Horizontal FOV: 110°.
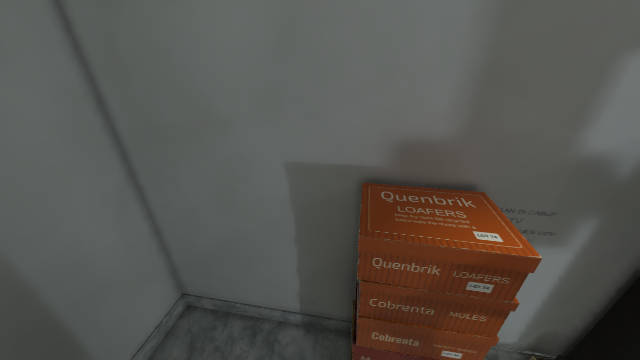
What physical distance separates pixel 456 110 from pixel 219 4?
0.67 metres

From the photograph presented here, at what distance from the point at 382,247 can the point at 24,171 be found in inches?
37.50

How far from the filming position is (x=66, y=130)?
694 millimetres

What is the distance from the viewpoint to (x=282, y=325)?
3.781ft

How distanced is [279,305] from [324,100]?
3.263ft

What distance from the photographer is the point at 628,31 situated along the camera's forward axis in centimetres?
47.6

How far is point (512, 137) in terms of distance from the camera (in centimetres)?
60.5

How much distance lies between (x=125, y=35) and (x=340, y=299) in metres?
1.21

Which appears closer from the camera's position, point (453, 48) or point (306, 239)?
point (453, 48)

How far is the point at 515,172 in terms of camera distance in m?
0.64

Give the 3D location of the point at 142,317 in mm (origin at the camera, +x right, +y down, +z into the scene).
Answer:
(-775, 600, 997)

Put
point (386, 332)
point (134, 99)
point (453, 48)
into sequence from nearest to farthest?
point (453, 48) < point (386, 332) < point (134, 99)

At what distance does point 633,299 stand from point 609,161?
49.1cm

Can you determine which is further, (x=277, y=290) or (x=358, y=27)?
(x=277, y=290)

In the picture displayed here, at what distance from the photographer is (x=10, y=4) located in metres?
0.57

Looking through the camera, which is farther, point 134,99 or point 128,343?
point 128,343

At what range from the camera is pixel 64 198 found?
2.299 ft

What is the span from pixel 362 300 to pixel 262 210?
0.47 m

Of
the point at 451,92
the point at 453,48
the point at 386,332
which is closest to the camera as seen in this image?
the point at 453,48

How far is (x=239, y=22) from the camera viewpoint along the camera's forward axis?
1.949ft

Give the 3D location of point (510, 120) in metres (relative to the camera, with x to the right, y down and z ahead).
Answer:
(0.490, -0.153, 0.587)

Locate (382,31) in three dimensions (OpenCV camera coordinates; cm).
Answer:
(15.0, -35.7, 54.9)

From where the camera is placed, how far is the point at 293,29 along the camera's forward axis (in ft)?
1.90
